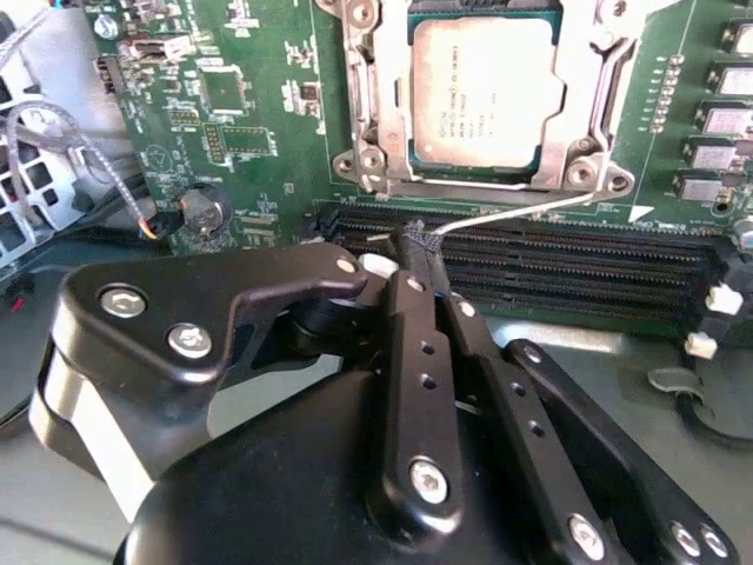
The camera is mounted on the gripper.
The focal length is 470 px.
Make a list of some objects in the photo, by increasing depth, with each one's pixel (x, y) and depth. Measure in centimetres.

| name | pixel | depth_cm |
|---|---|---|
| silver CPU processor | [515, 102] | 13.8 |
| black cable | [685, 403] | 16.0 |
| green circuit board | [259, 113] | 17.2 |
| grey braided cable | [41, 141] | 21.6 |
| black cable | [112, 203] | 23.9 |
| black cable | [92, 234] | 25.9 |

